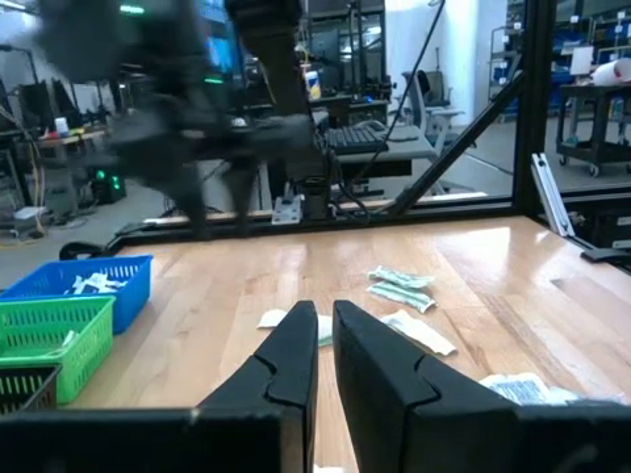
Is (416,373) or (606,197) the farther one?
(606,197)

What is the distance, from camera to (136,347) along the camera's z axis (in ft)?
1.43

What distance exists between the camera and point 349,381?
0.287 feet

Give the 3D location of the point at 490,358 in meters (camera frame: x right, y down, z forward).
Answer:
(0.155, 0.108, 0.389)

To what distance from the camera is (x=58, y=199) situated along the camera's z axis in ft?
13.39

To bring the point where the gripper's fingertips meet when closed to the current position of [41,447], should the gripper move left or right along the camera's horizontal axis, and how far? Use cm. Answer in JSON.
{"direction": "left", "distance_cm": 2.4}

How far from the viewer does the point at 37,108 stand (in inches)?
151.59

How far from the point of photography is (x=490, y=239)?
66.8 centimetres

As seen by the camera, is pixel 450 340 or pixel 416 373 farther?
pixel 450 340

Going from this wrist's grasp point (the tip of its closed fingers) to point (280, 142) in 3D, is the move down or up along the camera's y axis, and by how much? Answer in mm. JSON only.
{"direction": "up", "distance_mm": 89}

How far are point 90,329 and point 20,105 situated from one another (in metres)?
4.53

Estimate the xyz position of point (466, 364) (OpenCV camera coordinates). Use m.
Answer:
(0.131, 0.113, 0.382)

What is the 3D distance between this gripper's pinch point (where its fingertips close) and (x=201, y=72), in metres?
0.26

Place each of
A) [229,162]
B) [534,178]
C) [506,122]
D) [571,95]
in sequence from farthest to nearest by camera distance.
[571,95] > [506,122] > [534,178] > [229,162]

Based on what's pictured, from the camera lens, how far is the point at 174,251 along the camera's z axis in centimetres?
71.6

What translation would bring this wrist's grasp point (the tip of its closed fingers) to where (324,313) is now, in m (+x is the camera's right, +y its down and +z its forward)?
(0.007, 0.067, 0.375)

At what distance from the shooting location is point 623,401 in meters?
0.33

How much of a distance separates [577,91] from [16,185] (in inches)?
202.54

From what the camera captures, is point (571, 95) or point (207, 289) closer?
point (207, 289)

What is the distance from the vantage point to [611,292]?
488 mm

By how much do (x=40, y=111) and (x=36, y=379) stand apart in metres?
4.49

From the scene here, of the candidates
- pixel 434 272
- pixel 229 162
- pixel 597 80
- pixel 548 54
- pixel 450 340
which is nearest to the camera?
pixel 229 162

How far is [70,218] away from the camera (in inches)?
163.95

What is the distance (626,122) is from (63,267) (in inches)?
171.95

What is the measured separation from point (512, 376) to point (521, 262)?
0.847 feet

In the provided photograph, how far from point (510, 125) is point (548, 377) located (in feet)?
1.88

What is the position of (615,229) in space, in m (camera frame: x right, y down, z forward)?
(0.519, -0.012, 0.777)
